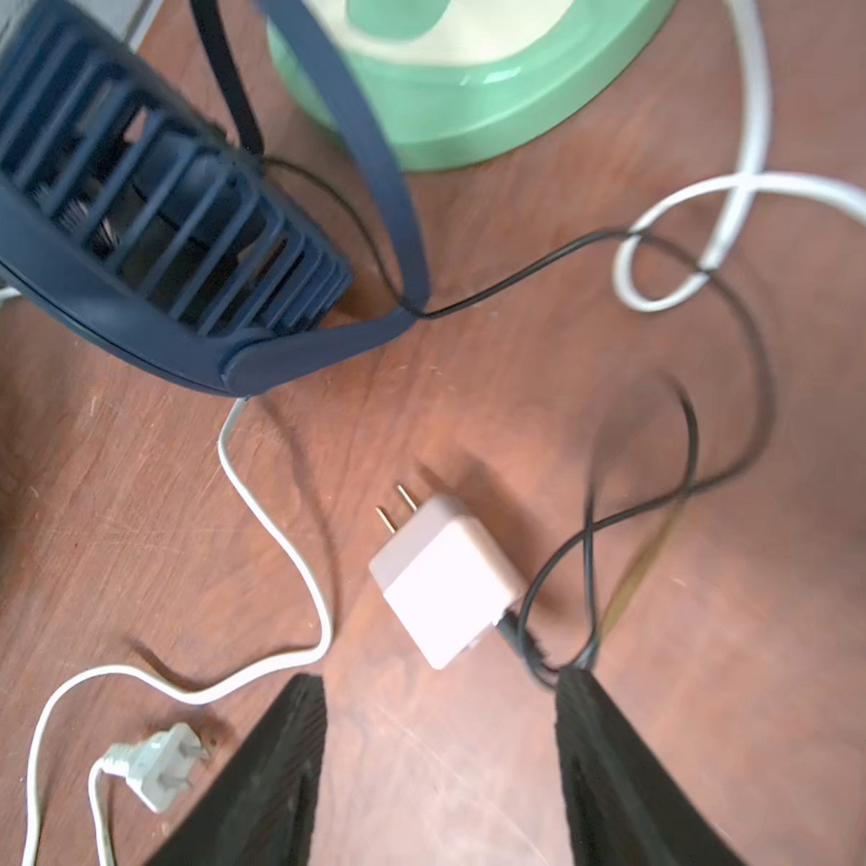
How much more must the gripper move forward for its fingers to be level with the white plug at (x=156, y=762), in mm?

Something like 65 mm.

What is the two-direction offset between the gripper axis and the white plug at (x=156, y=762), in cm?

Move the gripper 13.0 cm left and 12.7 cm down.

